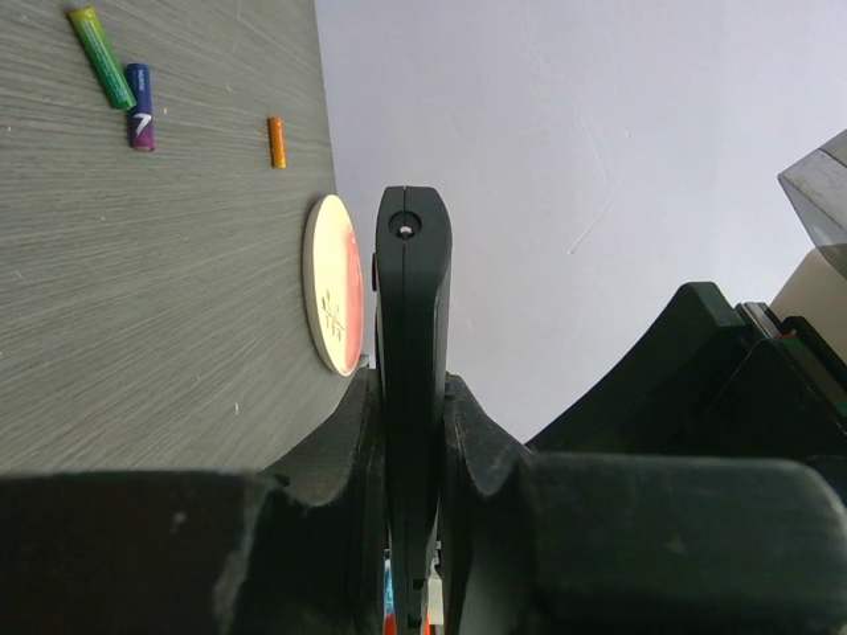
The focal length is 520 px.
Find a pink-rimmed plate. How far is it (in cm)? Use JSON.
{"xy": [338, 283], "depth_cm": 61.3}
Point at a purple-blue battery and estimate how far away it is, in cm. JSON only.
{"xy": [139, 109], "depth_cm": 26.2}
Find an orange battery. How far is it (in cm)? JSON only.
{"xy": [275, 140], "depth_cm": 45.0}
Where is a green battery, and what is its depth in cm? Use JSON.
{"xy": [101, 40], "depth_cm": 23.5}
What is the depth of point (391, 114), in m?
0.674
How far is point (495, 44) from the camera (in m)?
0.644
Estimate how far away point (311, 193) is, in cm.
56.4
